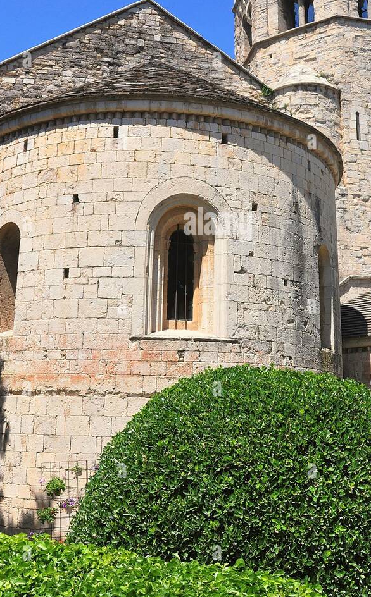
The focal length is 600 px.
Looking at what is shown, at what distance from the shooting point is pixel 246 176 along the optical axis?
9.95 metres

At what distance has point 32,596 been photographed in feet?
14.3

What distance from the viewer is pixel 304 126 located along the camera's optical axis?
425 inches

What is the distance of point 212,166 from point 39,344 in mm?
3929

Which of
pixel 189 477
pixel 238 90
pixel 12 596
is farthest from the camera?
pixel 238 90

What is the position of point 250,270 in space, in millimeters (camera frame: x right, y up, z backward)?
(1049, 447, -9685)

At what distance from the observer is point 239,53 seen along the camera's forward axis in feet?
83.8

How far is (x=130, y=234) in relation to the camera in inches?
369

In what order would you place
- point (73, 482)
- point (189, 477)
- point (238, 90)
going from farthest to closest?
point (238, 90) → point (73, 482) → point (189, 477)

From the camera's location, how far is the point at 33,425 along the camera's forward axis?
926 cm

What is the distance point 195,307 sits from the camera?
9879 mm

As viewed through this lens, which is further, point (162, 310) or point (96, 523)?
point (162, 310)

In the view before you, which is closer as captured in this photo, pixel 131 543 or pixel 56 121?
pixel 131 543

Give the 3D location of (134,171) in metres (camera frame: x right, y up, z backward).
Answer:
(-0.81, 2.04, -9.57)

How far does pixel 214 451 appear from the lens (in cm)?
579

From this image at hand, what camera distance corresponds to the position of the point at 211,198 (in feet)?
31.7

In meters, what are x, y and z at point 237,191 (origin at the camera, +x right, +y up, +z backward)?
(0.86, 1.76, -9.83)

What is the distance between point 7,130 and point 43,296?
3.25 metres

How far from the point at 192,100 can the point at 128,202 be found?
2019 millimetres

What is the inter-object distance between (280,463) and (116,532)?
1.71 meters

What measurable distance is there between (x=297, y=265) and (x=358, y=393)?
167 inches

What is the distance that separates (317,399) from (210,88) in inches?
261
